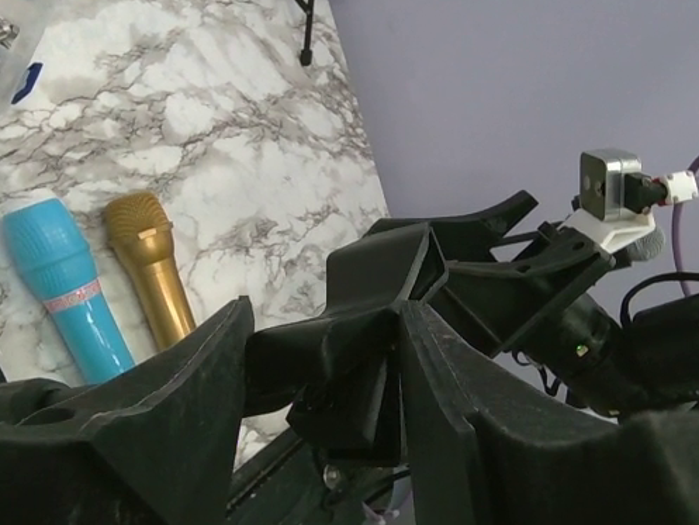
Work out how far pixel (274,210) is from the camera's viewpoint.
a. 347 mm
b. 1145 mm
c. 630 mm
c
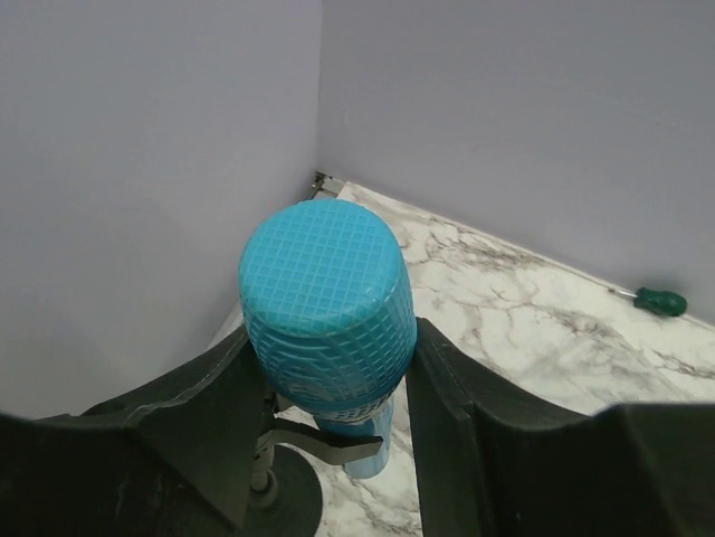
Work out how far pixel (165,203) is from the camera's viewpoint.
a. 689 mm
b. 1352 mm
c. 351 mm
c
